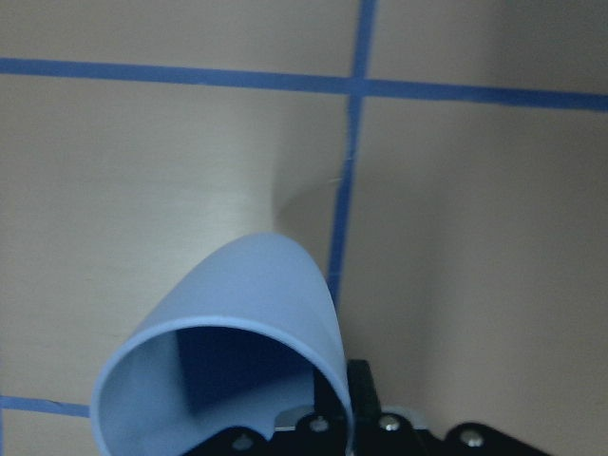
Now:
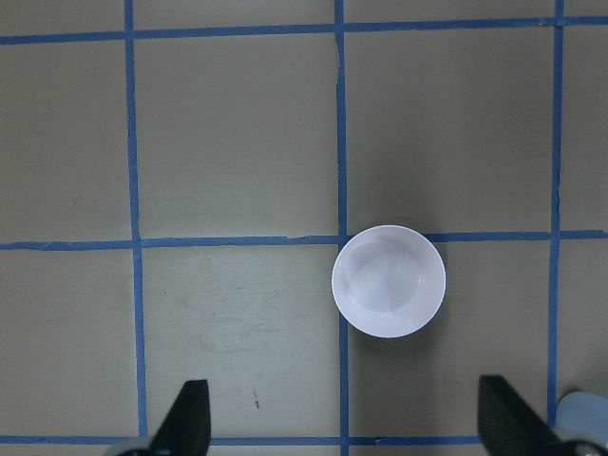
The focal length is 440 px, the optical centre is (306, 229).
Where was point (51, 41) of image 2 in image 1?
out of view
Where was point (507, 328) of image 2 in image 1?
out of view
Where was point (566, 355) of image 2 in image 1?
out of view
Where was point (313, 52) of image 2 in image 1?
[300, 128]
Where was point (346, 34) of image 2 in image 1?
[364, 98]
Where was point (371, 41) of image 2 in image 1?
[407, 118]
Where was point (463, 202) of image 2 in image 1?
[526, 407]
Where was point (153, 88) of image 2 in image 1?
[20, 163]
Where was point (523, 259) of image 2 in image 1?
out of view
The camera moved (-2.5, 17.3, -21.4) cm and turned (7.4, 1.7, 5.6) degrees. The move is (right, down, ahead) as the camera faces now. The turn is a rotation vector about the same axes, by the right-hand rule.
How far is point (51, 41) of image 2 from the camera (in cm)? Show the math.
In image 1: out of view, so can't triangulate
Estimated depth ≈ 50.1 cm
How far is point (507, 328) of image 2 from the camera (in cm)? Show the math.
In image 1: out of view, so can't triangulate
Estimated depth ≈ 50.2 cm
